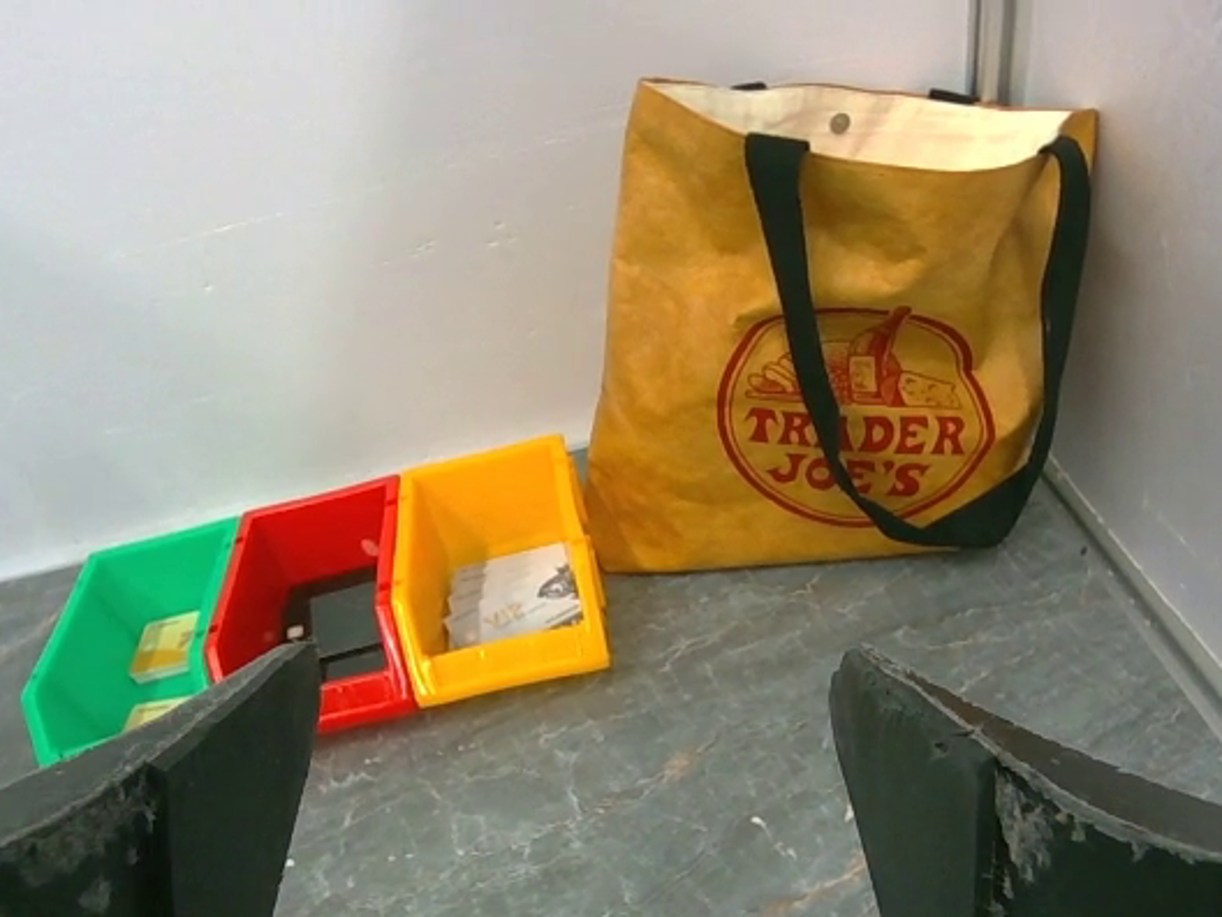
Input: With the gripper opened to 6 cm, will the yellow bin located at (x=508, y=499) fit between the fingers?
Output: no
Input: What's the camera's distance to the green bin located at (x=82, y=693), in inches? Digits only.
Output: 23.7
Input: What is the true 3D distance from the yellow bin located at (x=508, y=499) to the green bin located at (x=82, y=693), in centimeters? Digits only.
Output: 31.5
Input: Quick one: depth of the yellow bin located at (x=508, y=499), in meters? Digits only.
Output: 0.656
